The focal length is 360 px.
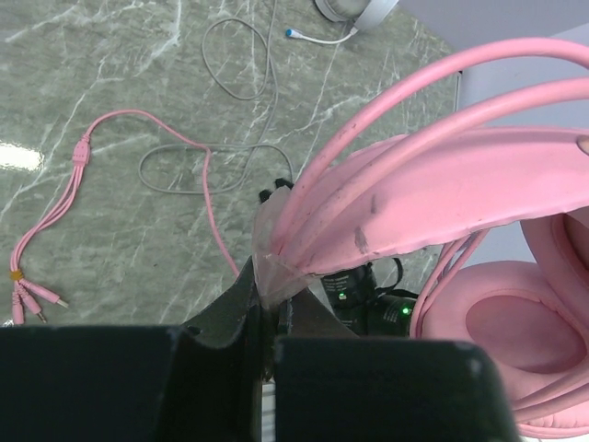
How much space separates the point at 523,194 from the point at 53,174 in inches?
16.92

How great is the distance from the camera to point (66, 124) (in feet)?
1.27

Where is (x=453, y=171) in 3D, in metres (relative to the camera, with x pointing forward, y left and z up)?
(0.107, -0.048, 0.015)

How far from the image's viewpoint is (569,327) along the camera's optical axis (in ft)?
0.63

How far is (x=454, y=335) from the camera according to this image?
209 millimetres

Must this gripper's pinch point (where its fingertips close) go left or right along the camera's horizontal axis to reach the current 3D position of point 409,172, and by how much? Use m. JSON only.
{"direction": "right", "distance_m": 0.041}

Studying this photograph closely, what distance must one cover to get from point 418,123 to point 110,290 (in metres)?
0.65

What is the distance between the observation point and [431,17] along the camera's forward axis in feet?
2.43

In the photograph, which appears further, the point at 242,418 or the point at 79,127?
the point at 79,127

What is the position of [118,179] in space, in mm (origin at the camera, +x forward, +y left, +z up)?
(420, 205, 52)

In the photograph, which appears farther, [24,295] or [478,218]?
[24,295]

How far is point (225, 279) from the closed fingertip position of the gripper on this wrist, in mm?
369

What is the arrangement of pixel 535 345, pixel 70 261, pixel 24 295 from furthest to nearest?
pixel 70 261
pixel 24 295
pixel 535 345

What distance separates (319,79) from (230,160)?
8.65 inches

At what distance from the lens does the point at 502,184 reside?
0.10m

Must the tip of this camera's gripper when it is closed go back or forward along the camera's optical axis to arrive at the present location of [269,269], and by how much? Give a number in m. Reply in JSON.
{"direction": "back", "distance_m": 0.044}

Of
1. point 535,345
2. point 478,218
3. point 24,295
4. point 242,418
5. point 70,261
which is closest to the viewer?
point 242,418

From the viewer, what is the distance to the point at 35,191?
1.224 ft

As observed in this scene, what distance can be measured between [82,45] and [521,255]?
825 mm

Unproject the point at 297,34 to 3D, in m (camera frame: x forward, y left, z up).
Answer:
(0.562, -0.007, 0.296)

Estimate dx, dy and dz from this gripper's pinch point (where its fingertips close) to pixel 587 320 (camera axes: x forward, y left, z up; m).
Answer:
(0.029, -0.153, -0.031)

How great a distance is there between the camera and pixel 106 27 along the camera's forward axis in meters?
0.41

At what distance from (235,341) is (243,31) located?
1.765ft

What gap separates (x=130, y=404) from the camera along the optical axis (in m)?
0.03

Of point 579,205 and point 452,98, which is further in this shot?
point 452,98

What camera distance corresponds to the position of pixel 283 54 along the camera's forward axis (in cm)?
55.3

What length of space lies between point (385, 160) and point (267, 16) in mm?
531
